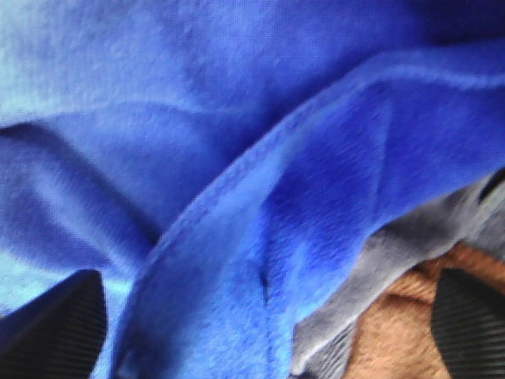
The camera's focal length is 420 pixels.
Which way should the end effector shift to line up with the blue towel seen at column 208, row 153, left or right? left
how far left or right do the fingers have to go to be in line with the brown cloth seen at column 397, row 375
Use millimeters. 43 millimeters right or so.
The gripper needs to line up with the grey cloth seen at column 495, row 222; what side-to-side move does that take (millimeters)? Probably 69 millimeters right.
How far in front of the end effector tip, along its axis, is the brown cloth seen at column 397, row 375 (millimeters)? It's 10 millimeters.
Depth to the grey cloth seen at column 495, row 222, please. Use millimeters. About 132 millimeters from the camera.
Please estimate how far the blue towel lies ahead of the gripper tips along its pointing axis. Use millimeters. Looks like 18 millimeters.
